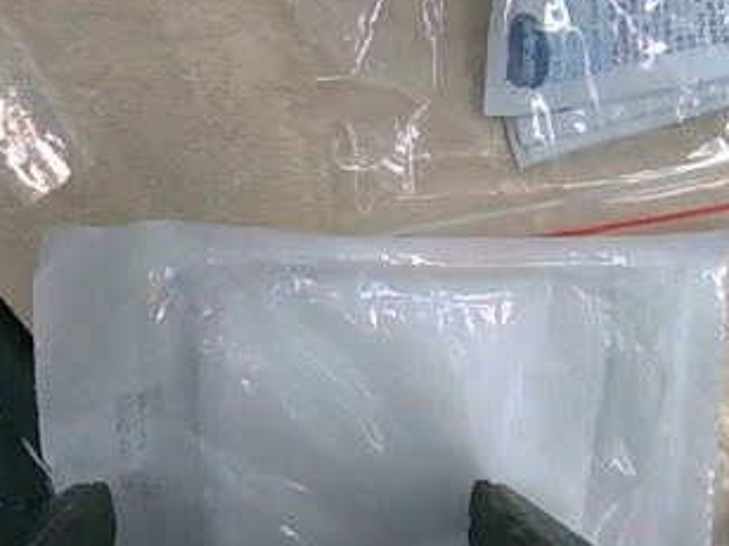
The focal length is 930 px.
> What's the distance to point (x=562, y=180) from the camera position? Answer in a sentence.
The image puts point (x=562, y=180) at a depth of 15.1 centimetres.
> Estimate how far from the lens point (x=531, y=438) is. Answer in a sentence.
Point (x=531, y=438) lies at roughly 15.5 centimetres from the camera.
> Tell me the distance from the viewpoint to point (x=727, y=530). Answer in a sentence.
The depth at point (x=727, y=530) is 16.0 centimetres.
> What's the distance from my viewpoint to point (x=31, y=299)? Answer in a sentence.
Along the camera's viewing axis, point (x=31, y=299) is 15.0 centimetres out.
